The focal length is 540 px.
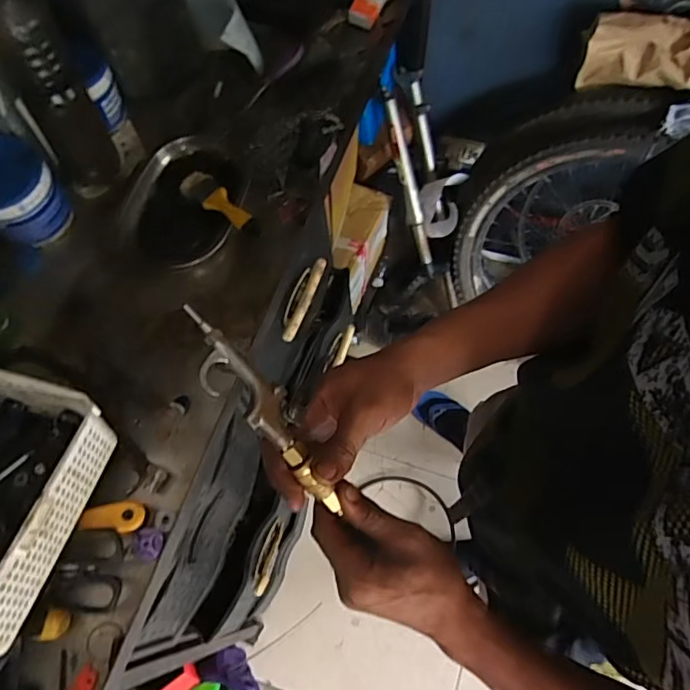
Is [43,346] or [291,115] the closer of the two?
[43,346]

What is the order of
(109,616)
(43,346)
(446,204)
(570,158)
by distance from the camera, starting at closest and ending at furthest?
(109,616) → (43,346) → (570,158) → (446,204)

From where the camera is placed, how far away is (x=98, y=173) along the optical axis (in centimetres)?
76.6

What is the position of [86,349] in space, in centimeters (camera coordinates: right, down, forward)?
(-32.0, 0.6, 68.5)

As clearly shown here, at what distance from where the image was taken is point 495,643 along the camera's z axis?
1.199 feet

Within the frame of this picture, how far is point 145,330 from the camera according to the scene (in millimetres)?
684

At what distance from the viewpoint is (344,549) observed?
1.247 ft

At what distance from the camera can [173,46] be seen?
31.68 inches

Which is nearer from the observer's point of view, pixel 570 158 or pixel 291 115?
pixel 291 115

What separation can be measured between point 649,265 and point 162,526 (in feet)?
1.686

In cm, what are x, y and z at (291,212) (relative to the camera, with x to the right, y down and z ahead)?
(-7.1, -17.9, 74.5)

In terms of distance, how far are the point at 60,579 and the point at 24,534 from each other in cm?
10.0

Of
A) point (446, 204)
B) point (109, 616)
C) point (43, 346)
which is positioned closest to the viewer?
point (109, 616)

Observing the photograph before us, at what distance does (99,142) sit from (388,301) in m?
0.976

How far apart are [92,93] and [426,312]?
1.015 metres

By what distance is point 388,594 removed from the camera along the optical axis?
0.363 m

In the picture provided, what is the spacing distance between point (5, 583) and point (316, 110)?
68.8cm

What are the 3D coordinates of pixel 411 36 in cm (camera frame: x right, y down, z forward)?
(13.7, -62.8, 113.4)

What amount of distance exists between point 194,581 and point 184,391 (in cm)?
29.4

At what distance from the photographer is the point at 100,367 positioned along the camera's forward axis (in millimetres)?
669

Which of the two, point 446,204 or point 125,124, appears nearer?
point 125,124

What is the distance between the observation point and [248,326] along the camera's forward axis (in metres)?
0.677

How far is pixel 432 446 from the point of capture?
4.673 feet
